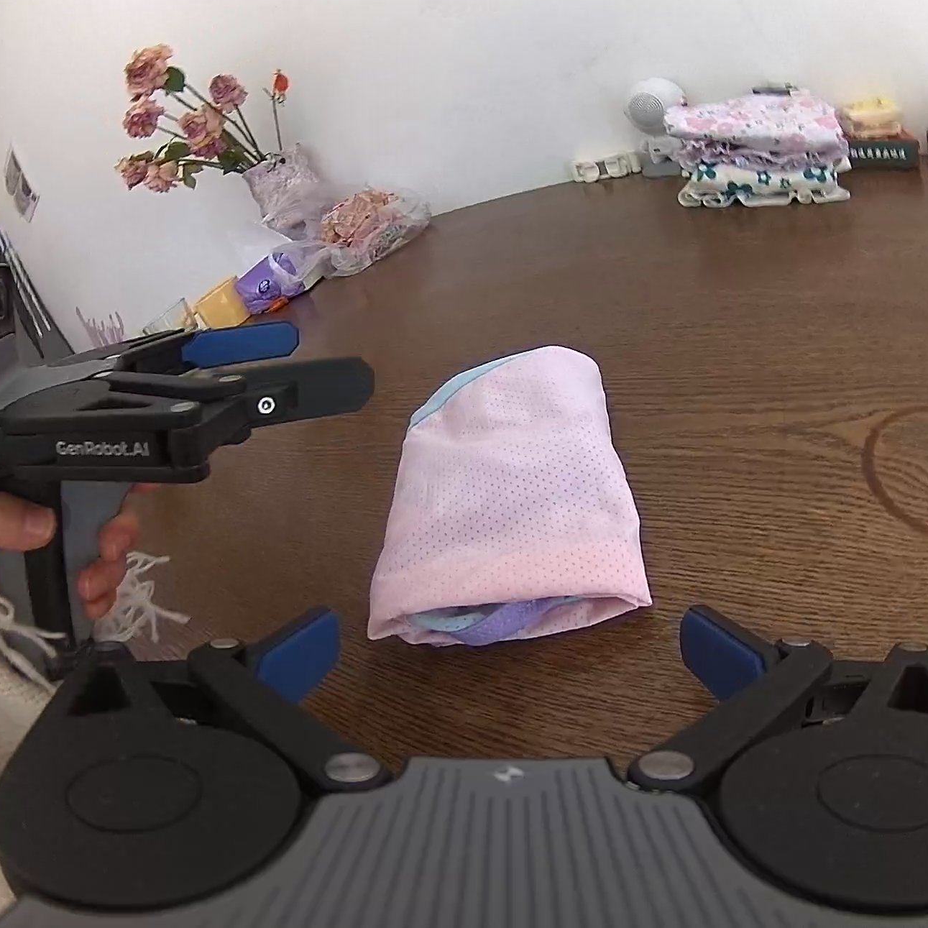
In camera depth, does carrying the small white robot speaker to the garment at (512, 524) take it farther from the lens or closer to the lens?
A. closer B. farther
A.
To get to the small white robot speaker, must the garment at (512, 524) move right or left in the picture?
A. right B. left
A.
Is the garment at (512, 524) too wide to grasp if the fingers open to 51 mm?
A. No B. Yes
B.
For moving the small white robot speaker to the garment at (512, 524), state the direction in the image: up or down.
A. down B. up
A.
